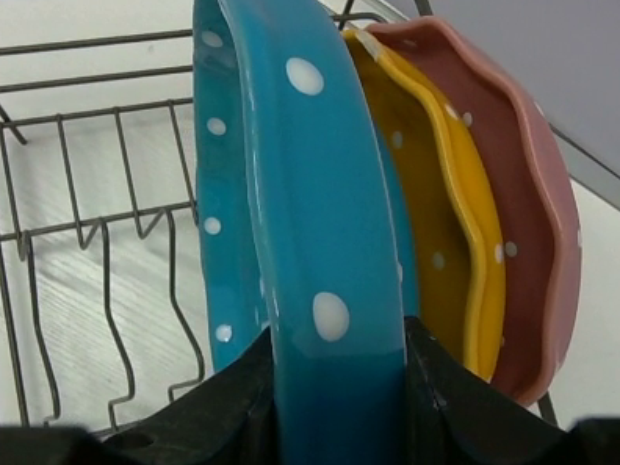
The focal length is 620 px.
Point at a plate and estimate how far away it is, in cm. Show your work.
Pixel: (514, 140)
Edges: (440, 20), (560, 364)
Size in pixels = sqrt((560 - 440)^2 + (364 - 20)^2) = 364 px
Physical size ≈ 13.5 cm
Distance from the camera = focal length * physical size / size in pixels = 620 * 13.5 / 364 = 23.0 cm
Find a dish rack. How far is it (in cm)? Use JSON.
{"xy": [13, 265], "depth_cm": 33.4}
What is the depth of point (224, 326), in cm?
25.3
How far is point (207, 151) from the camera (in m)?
0.239
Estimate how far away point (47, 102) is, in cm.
35.8
